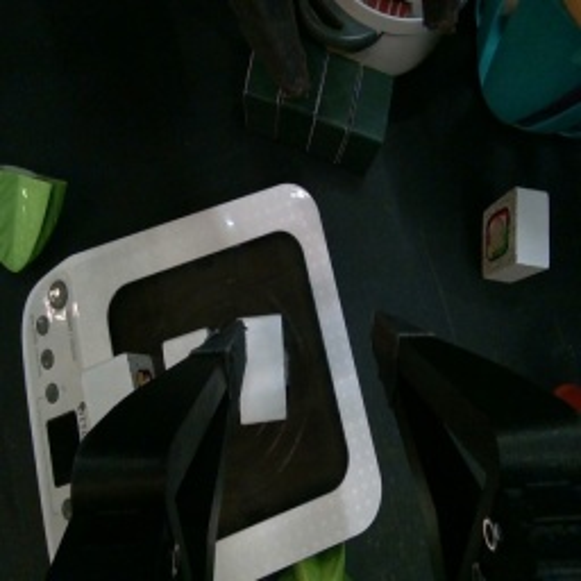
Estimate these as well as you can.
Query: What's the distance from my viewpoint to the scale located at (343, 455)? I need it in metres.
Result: About 0.198 m
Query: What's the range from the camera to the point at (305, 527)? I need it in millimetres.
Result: About 191 mm
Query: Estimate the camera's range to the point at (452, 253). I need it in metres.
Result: About 0.244 m
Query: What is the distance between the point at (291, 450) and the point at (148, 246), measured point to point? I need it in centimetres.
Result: About 11.9 cm
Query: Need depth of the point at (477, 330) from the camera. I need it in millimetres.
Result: About 236 mm
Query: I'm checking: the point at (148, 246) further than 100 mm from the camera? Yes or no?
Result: Yes
